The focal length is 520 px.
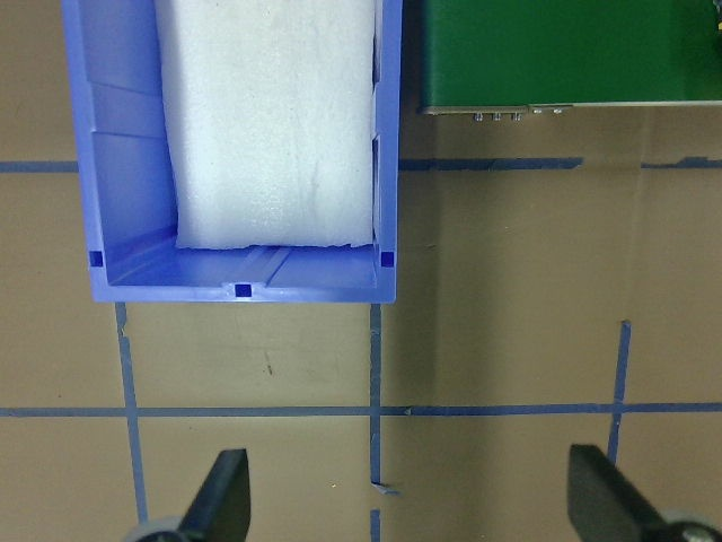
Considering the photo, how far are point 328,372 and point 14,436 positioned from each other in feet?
1.060

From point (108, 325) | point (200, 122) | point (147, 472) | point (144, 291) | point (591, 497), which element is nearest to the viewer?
point (591, 497)

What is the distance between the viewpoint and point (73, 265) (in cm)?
48.2

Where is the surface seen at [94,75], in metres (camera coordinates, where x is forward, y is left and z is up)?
(0.328, 0.170, 0.124)

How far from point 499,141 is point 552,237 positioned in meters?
0.101

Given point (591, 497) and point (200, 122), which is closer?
point (591, 497)

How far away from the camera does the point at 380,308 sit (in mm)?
494

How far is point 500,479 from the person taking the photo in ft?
1.758

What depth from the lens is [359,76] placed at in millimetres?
417

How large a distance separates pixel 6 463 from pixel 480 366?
0.486 metres

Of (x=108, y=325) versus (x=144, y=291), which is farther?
(x=108, y=325)

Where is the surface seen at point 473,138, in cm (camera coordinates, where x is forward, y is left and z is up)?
(46.0, -9.6, 11.8)

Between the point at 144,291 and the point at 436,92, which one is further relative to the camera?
the point at 436,92

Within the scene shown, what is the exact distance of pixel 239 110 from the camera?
422 mm

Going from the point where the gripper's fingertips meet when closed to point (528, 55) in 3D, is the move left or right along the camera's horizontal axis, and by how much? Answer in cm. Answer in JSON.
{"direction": "right", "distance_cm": 10.6}

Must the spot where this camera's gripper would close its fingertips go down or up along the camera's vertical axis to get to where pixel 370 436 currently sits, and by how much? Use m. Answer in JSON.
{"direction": "down", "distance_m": 0.106}

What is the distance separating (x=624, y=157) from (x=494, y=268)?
0.490 ft

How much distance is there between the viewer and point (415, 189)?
470 millimetres

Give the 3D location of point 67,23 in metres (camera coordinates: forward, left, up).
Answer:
(0.313, 0.179, 0.150)

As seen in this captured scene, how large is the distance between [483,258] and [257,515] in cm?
35.0

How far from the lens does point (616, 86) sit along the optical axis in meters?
0.381

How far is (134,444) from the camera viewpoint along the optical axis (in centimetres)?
52.3

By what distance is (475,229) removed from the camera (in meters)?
0.478

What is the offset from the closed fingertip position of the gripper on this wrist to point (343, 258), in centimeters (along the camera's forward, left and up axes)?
(26.8, 2.9, 7.0)

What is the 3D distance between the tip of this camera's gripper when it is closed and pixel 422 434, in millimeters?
380

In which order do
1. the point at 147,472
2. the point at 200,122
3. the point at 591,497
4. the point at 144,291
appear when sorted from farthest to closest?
the point at 147,472
the point at 200,122
the point at 144,291
the point at 591,497

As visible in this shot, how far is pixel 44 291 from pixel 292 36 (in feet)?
1.067
